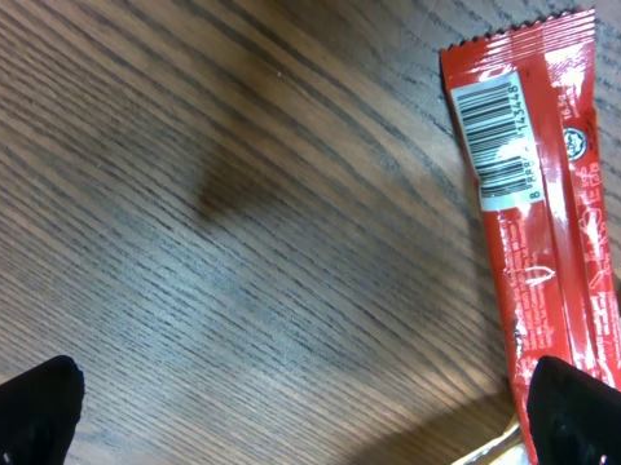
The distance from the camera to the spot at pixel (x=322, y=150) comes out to 0.116 m.
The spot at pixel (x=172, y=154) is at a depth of 0.119 m.
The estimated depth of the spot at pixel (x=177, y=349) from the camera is 0.144 m.
